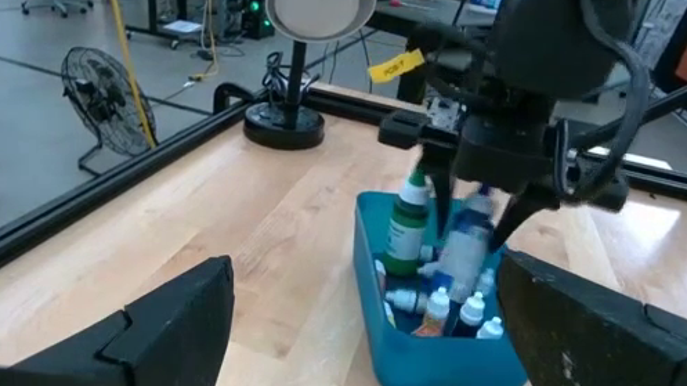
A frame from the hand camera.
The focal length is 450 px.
| the bottle at 409,206 lateral side relative to the gripper | Right |
| TCP correction for the white cap at 472,313 | Right by 102 mm, down by 148 mm |
| forward reach from the jaw tips to the white cap at 472,313 | 185 mm |
